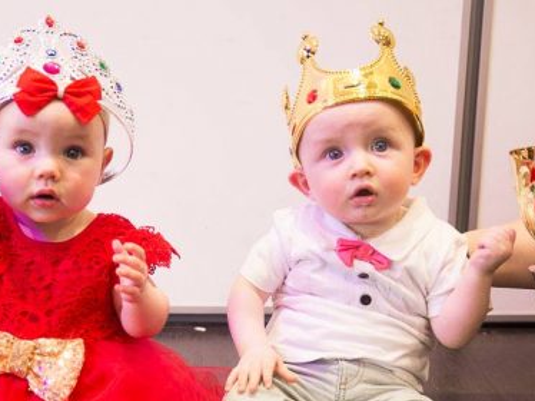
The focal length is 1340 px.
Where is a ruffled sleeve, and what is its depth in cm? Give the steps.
Location: (146, 242)
Edge pixels: (109, 215), (170, 261)
Size in the image = √((170 - 109)² + (261 - 215)²) = 76 px
Actual size ≈ 7.9 cm
Distance = focal length × actual size / size in the image = 1340 × 7.9 / 76 = 139.3 cm
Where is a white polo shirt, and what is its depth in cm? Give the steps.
Location: (358, 290)
Edge pixels: (241, 272), (449, 292)
Size in the image = √((449 - 241)² + (292 - 272)²) = 209 px
Actual size ≈ 22.5 cm
Distance = focal length × actual size / size in the image = 1340 × 22.5 / 209 = 144.3 cm
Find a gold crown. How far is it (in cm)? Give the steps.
Location: (351, 86)
Edge pixels: (283, 99), (411, 75)
Size in the image = √((411 - 283)² + (99 - 75)²) = 130 px
Actual size ≈ 13.5 cm
Distance = focal length × actual size / size in the image = 1340 × 13.5 / 130 = 139.2 cm
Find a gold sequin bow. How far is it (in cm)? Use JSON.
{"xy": [22, 361], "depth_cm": 132.9}
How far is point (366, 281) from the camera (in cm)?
142.6
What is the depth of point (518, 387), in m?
1.711
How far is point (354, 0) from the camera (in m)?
1.863
